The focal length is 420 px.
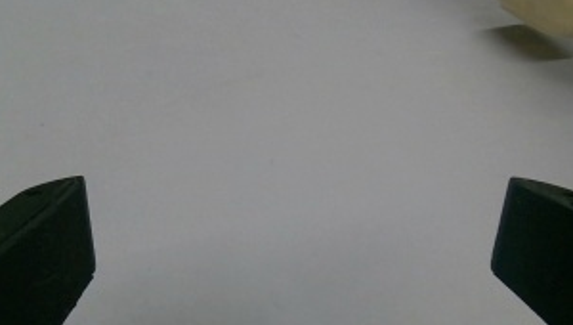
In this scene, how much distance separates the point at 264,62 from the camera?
0.304 meters

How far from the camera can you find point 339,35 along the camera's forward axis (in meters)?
0.348

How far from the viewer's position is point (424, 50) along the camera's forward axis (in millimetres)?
352

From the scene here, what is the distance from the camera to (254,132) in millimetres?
253

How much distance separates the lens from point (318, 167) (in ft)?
0.795

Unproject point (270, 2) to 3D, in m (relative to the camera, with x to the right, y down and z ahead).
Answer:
(-0.015, -0.137, 0.366)

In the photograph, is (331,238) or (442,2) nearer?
(331,238)

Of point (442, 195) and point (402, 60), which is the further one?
point (402, 60)

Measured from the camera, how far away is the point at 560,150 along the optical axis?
292 mm

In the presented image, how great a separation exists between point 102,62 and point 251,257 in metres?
0.173

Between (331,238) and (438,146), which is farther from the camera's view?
(438,146)

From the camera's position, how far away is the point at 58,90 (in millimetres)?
249

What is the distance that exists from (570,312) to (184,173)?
182mm

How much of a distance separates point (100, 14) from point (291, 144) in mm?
185

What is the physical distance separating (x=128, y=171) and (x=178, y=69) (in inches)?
3.72

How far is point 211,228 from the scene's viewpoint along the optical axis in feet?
0.662

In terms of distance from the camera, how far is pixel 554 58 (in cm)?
38.0

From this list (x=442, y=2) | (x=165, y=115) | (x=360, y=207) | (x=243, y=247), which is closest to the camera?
(x=243, y=247)

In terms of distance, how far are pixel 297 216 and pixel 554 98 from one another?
0.815 ft

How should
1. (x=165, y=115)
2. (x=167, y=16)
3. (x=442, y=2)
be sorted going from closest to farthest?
(x=165, y=115)
(x=167, y=16)
(x=442, y=2)

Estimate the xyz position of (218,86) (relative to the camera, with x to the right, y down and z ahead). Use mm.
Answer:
(-45, -50, 277)

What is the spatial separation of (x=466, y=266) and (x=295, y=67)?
176mm

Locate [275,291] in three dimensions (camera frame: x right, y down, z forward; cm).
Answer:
(-0.5, 5.8, 18.5)
